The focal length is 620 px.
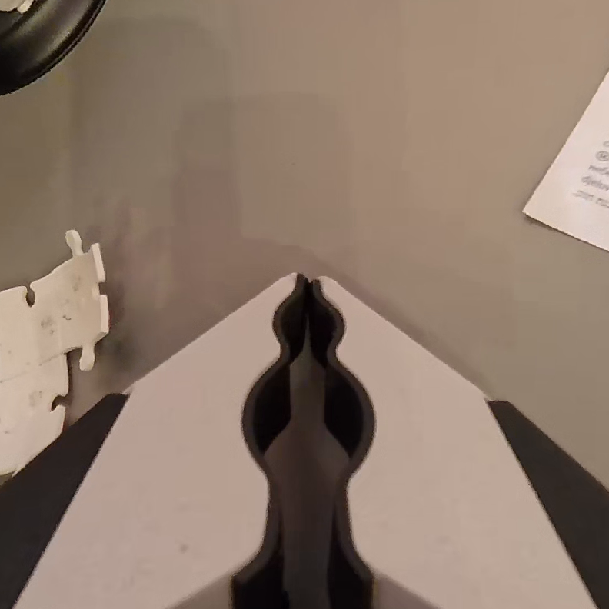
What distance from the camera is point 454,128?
0.516 feet

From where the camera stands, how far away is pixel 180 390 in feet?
0.315

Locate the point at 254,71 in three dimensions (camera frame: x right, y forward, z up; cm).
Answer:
(-1.5, 18.8, 6.8)

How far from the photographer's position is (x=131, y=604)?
64 millimetres

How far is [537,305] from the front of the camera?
13.8 centimetres

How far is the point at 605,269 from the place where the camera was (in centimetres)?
13.4

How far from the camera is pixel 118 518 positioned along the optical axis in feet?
0.242

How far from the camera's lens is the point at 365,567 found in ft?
0.224

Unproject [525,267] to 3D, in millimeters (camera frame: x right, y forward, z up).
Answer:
(50, 141, 7)

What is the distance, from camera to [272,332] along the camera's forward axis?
111mm

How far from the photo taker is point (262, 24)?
0.191 meters
